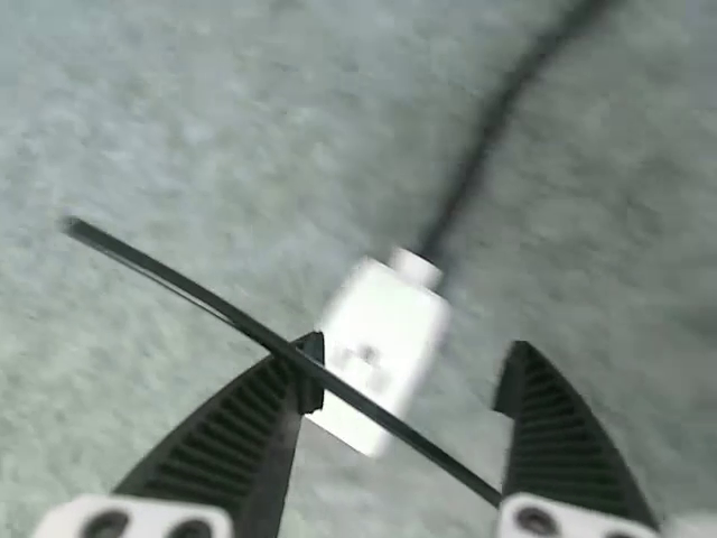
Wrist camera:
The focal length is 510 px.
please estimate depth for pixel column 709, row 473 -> The estimated depth of pixel column 709, row 473 from the camera is 14.4 centimeters.
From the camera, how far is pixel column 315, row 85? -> The distance from the camera to pixel column 315, row 85 is 18.2 centimeters.
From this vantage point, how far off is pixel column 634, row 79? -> The camera is separated from pixel column 634, row 79 by 14.6 centimeters.
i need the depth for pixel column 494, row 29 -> The z-distance from the camera to pixel column 494, row 29 is 16.0 centimeters.
